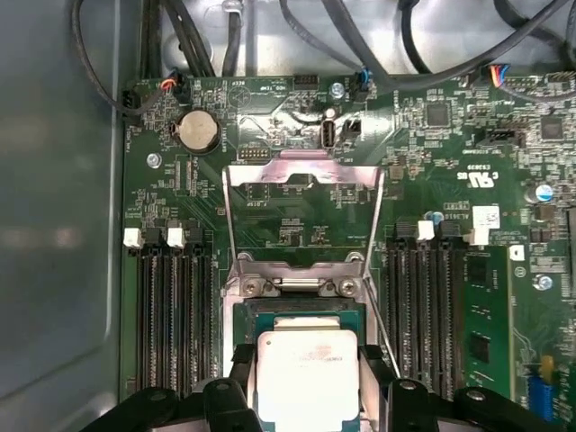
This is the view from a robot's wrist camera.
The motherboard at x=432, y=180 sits 0.180 meters from the camera.
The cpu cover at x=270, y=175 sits 0.181 meters from the camera.
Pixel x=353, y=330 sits 0.159 meters from the camera.
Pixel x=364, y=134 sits 0.183 meters from the camera.
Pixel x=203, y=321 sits 0.176 meters from the camera.
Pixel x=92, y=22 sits 0.158 meters from the camera.
